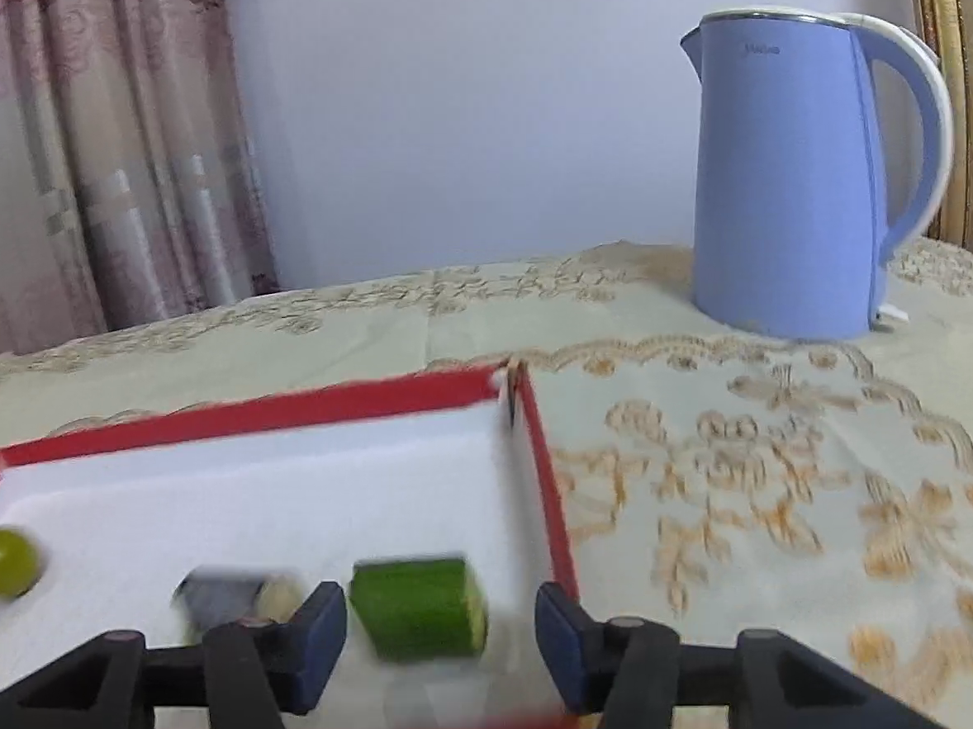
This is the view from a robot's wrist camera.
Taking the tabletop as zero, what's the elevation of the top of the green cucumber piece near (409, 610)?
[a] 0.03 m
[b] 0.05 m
b
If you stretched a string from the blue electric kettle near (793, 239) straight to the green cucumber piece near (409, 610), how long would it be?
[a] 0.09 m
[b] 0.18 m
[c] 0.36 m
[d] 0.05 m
c
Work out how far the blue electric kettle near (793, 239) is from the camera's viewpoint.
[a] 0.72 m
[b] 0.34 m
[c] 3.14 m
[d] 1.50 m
b
